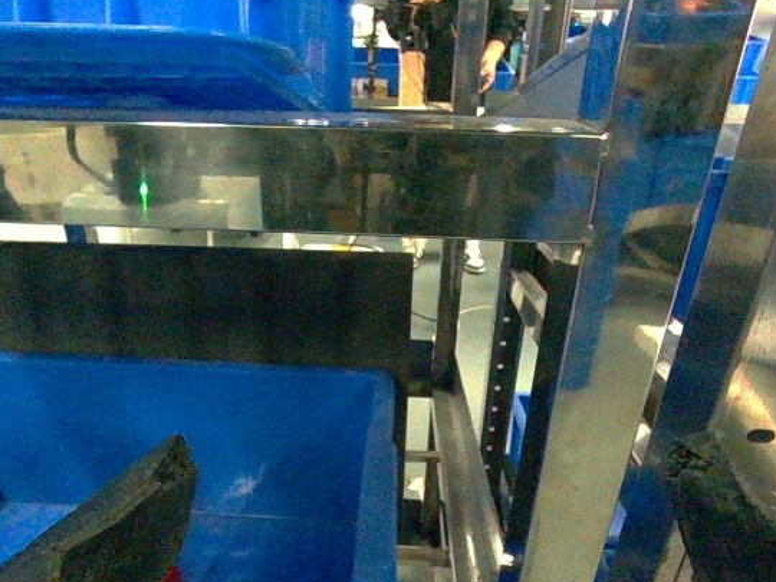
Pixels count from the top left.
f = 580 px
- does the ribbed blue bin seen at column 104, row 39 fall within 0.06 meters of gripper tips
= No.
